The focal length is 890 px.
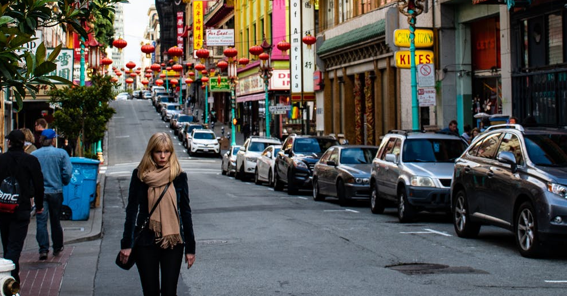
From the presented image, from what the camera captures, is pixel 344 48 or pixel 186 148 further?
pixel 186 148

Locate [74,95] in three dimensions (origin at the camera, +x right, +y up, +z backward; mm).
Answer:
(-6972, 1758, -29801)

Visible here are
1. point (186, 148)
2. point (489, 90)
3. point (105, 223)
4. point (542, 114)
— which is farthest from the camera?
point (186, 148)

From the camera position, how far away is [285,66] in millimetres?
59755

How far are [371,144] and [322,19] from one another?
1003cm

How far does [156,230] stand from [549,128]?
27.8 ft

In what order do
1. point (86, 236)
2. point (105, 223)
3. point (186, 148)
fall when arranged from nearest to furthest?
1. point (86, 236)
2. point (105, 223)
3. point (186, 148)

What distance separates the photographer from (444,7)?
30403mm

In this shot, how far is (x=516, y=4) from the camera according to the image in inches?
914

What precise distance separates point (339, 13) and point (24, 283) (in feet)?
112

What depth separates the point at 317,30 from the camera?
1866 inches

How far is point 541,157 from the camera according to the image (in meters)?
12.4

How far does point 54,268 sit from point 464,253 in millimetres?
5546

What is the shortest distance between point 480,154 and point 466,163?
0.33 m

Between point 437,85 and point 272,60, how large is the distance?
30.0 metres

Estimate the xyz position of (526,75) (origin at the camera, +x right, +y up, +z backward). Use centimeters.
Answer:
(664, 197, -2418)

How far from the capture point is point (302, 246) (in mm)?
13415

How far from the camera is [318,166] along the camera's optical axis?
23902 millimetres

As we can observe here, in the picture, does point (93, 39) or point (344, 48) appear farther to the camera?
point (344, 48)

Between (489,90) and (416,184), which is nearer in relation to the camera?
(416,184)

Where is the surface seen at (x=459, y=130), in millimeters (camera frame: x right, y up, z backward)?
(6177, 629, -31148)

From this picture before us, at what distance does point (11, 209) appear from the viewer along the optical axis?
33.2ft

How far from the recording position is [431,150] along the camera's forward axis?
18.5 metres
